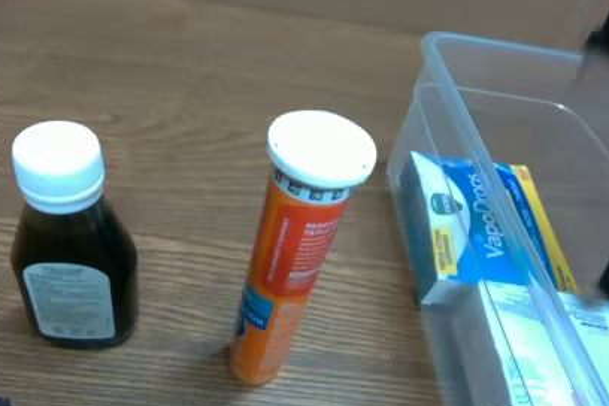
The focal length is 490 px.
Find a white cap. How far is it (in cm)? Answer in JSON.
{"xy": [57, 152], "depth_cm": 16.5}
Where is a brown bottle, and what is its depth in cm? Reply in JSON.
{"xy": [73, 250], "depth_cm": 18.6}
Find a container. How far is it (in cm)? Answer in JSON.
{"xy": [323, 152], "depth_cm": 14.3}
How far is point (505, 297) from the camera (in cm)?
23.9
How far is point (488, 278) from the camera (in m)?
0.25
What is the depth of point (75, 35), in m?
0.45
